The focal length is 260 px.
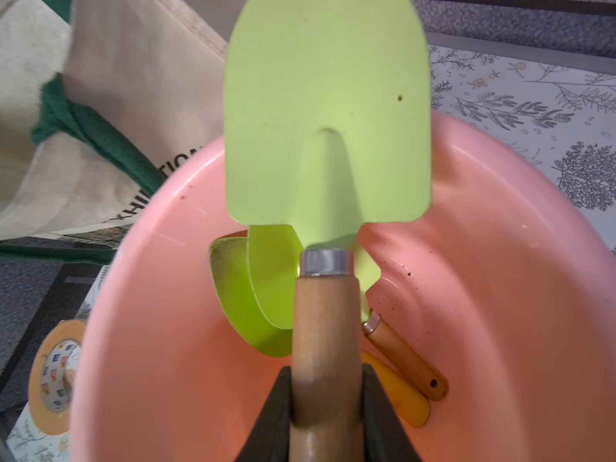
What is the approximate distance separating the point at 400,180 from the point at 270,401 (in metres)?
0.075

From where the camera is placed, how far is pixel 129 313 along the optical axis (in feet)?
0.443

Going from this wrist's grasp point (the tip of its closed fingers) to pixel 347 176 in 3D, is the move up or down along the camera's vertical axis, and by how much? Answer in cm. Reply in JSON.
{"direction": "up", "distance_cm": 6.8}

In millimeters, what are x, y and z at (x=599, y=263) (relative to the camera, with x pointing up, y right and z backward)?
(-9, 86, -71)

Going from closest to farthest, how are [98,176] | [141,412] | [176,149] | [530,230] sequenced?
[530,230] → [141,412] → [98,176] → [176,149]

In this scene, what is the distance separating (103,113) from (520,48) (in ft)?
1.289

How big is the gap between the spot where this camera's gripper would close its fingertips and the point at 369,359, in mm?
113

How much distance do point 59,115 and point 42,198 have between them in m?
0.049

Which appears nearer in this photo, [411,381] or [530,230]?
[530,230]

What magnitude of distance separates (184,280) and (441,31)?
393 millimetres

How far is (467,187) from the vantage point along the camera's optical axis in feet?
0.322

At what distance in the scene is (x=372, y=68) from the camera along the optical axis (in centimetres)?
8.3

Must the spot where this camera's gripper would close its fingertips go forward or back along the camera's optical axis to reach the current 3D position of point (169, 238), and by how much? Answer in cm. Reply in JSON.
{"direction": "forward", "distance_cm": 4.7}

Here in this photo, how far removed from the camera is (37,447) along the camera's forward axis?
14.75 inches

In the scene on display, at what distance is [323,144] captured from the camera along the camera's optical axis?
88 mm

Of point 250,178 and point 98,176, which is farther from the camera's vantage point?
point 98,176

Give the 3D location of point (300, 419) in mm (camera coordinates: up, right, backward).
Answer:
(-47, -2, -69)

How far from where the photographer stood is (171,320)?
151mm

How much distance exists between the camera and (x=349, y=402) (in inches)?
2.70

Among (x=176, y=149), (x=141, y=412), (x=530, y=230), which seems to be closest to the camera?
(x=530, y=230)

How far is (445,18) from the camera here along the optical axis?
307mm

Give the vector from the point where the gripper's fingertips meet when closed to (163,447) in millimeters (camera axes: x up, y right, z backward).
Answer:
(-50, -79, -40)

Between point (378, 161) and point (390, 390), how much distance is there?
166 millimetres

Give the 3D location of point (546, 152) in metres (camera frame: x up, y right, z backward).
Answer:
(0.072, 0.235, -0.239)

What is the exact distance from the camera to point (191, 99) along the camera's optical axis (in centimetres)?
19.8

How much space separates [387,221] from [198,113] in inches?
7.14
